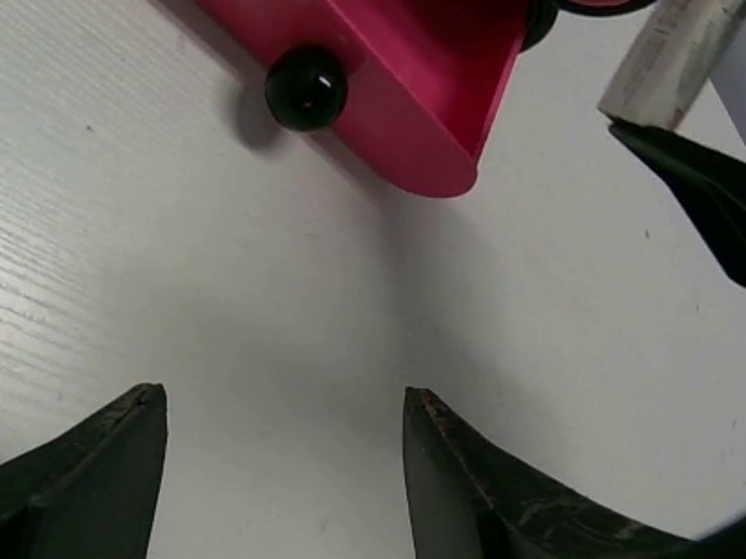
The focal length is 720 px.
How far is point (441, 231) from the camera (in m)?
0.356
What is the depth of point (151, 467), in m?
0.136
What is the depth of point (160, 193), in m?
0.246
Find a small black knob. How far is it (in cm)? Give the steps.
Location: (307, 89)
Opposite edges: (306, 48), (306, 131)
Apparent size = 131 - 48 = 83 px
Real size ≈ 2.9 cm
Depth = focal length · real size / apparent size = 720 · 2.9 / 83 = 25.2 cm
